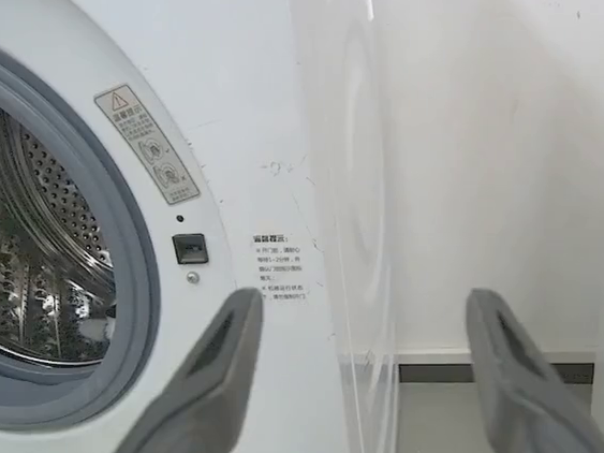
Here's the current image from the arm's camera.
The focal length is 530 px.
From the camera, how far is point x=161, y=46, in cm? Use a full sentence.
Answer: Seen from the camera, point x=161, y=46 lies at a depth of 32cm.
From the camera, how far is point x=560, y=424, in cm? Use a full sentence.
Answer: Seen from the camera, point x=560, y=424 lies at a depth of 7cm.
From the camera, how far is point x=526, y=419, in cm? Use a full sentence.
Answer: Seen from the camera, point x=526, y=419 lies at a depth of 8cm.
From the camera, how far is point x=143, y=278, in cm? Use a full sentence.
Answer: Seen from the camera, point x=143, y=278 lies at a depth of 40cm.
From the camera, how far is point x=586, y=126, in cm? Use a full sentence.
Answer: Seen from the camera, point x=586, y=126 lies at a depth of 75cm.
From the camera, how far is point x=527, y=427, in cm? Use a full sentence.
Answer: Seen from the camera, point x=527, y=427 lies at a depth of 8cm.
